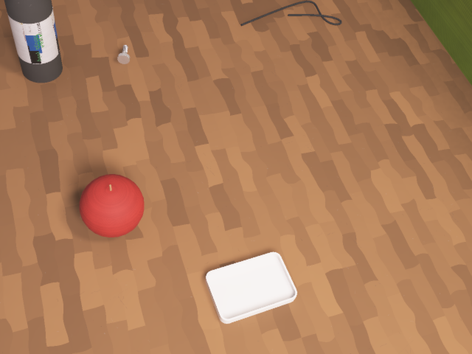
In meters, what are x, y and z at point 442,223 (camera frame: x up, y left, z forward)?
(-0.066, -0.295, 0.806)

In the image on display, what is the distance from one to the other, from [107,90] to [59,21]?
0.171 meters

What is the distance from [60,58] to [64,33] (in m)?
0.083

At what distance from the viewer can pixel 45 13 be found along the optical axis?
29.93 inches

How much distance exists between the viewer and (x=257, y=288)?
0.709 metres

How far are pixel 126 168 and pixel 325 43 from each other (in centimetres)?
43.2

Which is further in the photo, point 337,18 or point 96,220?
point 337,18

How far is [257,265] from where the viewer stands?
0.727 m

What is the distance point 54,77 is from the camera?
2.805ft

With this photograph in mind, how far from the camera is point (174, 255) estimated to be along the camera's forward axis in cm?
72.3

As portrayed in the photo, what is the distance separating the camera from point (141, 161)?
79.6 centimetres

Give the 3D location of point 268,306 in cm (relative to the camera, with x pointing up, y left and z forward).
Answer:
(-15.9, -3.9, 69.0)

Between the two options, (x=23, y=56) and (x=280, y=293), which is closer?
(x=280, y=293)

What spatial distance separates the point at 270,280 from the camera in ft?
2.354

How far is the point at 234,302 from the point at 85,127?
0.337 meters

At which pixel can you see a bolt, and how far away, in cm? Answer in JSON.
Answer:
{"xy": [124, 56], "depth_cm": 88.2}

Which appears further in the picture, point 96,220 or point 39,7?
point 39,7

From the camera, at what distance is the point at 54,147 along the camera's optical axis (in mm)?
790
